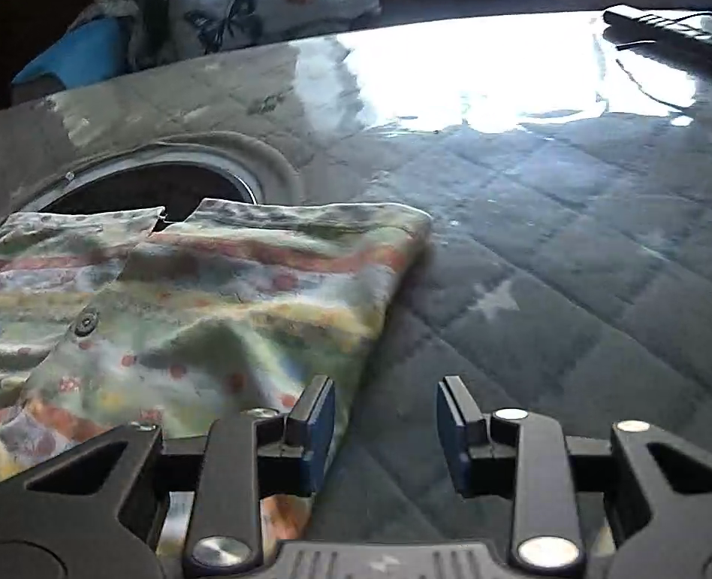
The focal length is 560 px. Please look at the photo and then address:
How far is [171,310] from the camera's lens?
281 mm

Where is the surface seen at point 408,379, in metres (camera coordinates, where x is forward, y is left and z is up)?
(0.222, -0.021, -0.036)

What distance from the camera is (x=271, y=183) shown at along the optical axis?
0.351 meters

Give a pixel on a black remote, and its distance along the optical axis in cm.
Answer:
(685, 46), 38.1 cm

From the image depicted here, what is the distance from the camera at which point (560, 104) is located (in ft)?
1.171

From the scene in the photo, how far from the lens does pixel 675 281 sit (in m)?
0.228

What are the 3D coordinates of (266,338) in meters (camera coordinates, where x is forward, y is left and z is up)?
(0.235, 0.038, -0.021)

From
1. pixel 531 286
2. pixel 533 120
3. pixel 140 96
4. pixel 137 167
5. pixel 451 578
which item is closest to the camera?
pixel 451 578

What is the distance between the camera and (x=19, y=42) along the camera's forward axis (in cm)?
220.1

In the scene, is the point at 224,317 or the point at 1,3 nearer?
the point at 224,317

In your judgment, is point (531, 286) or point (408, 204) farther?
point (408, 204)

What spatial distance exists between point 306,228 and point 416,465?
0.147 m

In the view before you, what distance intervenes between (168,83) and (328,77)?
7.55 inches

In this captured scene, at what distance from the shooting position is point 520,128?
34.2cm

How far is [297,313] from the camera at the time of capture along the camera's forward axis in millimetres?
240

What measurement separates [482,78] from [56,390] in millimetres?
364

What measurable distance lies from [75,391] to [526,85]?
0.363 meters

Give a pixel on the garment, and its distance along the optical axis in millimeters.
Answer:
(174,305), 283 millimeters

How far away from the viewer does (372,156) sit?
13.76 inches
